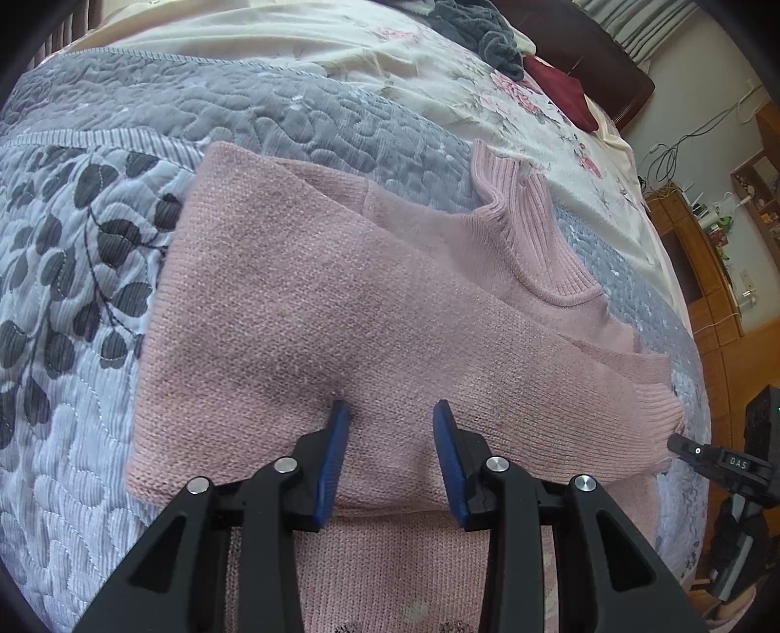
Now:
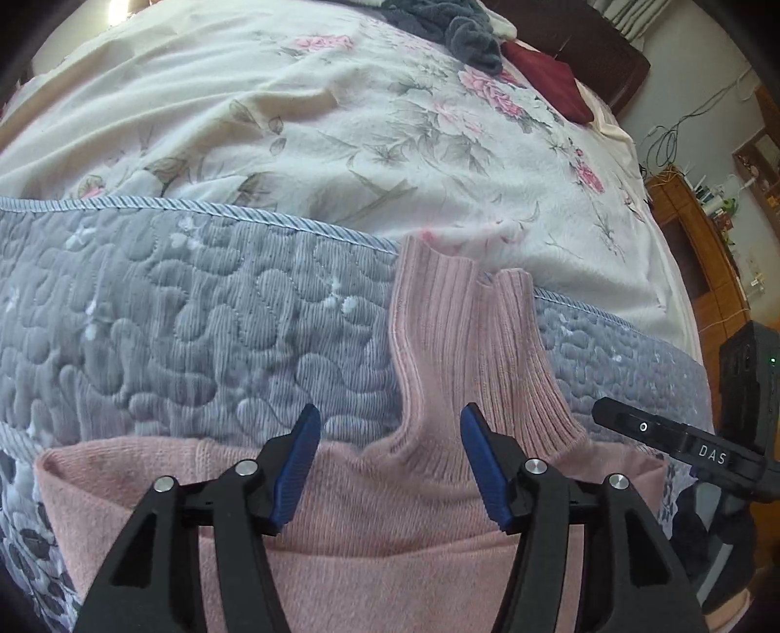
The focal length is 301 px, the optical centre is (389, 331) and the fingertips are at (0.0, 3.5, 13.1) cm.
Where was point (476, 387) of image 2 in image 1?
[524, 226]
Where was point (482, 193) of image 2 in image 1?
[514, 142]
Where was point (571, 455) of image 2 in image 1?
[592, 298]
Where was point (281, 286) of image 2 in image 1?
[415, 135]
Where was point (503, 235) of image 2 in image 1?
[530, 162]
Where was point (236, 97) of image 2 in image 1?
[363, 48]
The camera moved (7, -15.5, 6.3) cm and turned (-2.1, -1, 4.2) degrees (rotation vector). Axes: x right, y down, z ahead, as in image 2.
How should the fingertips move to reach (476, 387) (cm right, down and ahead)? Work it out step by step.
Same point in image 1: (524, 226)
Lens distortion: too large to triangulate
Depth by eye ≈ 18.5 cm
Right of the camera ≈ 5.5 cm
Down from the camera ≈ 3.6 cm
From the fingertips = (right, down, depth) - fingertips = (5.5, 3.6, 18.5) - (0.0, 3.5, 13.1) = (5.5, 0.1, 5.4) cm
Would closing now pinch that exact spot? no
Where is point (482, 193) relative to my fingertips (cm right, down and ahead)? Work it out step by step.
Same point in image 1: (514, 142)
Lens distortion: too large to triangulate
Depth by eye ≈ 26.0 cm
Right of the camera ≈ 9.0 cm
Down from the camera ≈ -13.4 cm
From the fingertips = (right, down, depth) - fingertips = (9.0, -13.4, 26.0) - (0.0, 3.5, 13.1) = (9.0, -16.9, 12.9) cm
Would closing now pinch that exact spot? no
